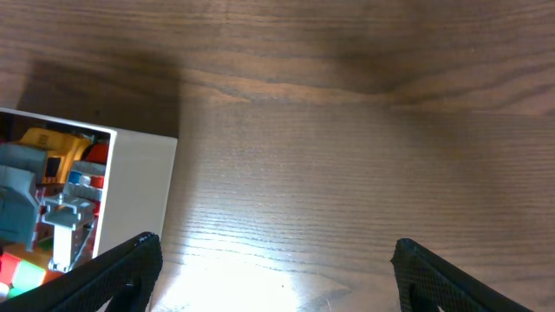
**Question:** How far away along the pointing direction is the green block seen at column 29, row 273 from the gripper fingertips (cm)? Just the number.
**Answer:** 10.3

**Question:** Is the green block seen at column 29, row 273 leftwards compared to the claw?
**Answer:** Yes

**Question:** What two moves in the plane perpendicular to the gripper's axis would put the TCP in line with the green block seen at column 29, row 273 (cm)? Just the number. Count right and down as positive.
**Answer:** (-21.1, 12.1)

